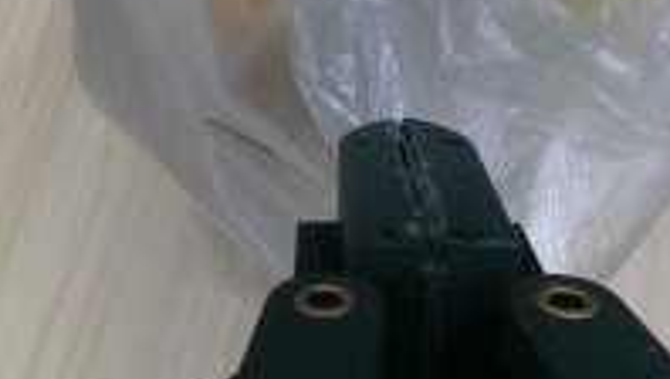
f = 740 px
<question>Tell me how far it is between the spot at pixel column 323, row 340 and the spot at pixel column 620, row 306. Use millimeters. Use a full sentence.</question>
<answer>Between the spot at pixel column 323, row 340 and the spot at pixel column 620, row 306, the distance is 30 mm.</answer>
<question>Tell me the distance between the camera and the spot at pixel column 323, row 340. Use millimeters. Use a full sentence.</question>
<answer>In this image, the depth of the spot at pixel column 323, row 340 is roughly 69 mm.</answer>
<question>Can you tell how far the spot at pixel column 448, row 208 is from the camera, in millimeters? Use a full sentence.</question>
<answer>Looking through the camera, the spot at pixel column 448, row 208 is about 90 mm away.</answer>
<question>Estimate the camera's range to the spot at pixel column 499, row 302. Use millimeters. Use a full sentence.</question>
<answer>The z-distance from the camera to the spot at pixel column 499, row 302 is 84 mm.</answer>
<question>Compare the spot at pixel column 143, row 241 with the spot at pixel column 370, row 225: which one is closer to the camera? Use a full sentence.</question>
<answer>Of the spot at pixel column 143, row 241 and the spot at pixel column 370, row 225, the one in front from the camera's view is the spot at pixel column 370, row 225.</answer>
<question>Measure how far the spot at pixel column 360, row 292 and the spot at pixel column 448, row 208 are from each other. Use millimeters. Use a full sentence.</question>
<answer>A straight line from the spot at pixel column 360, row 292 to the spot at pixel column 448, row 208 would be 20 mm long.</answer>
